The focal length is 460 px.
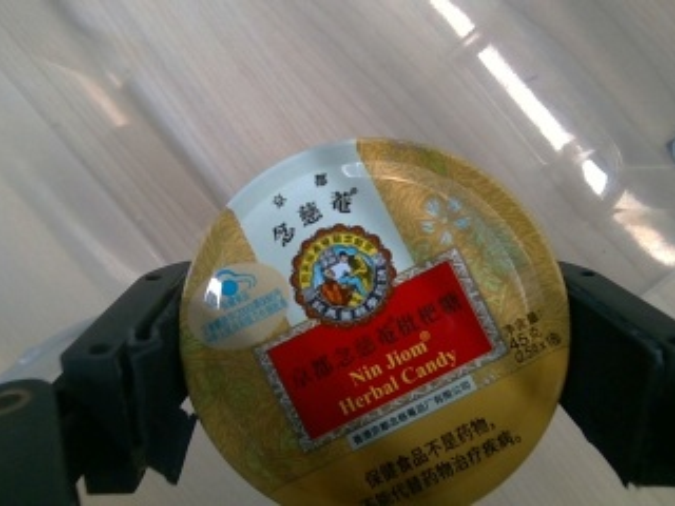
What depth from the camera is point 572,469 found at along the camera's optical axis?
151 millimetres

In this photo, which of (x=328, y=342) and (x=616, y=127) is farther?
(x=616, y=127)

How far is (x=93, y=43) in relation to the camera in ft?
0.480

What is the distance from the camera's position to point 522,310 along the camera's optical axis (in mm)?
76

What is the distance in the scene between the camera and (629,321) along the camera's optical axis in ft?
0.230

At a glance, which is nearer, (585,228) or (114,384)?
(114,384)

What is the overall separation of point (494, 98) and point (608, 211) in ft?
0.163

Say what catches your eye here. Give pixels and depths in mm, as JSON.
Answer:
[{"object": "round gold candy tin", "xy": [370, 325], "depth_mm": 75}]

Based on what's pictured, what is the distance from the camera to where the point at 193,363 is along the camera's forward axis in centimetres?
7.7

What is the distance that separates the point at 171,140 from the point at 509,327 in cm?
11.9

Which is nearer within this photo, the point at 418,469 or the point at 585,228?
the point at 418,469

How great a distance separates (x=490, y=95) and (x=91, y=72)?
128 millimetres

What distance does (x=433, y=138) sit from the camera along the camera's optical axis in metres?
0.143

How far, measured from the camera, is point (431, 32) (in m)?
0.141

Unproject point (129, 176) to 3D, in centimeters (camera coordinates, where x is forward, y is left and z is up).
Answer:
(14.9, 6.9, 2.5)

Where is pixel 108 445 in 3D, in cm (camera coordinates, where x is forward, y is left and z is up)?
(6.5, 3.3, -2.8)

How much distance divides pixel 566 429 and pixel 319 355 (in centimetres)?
11.5

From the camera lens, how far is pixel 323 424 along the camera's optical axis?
0.076 m
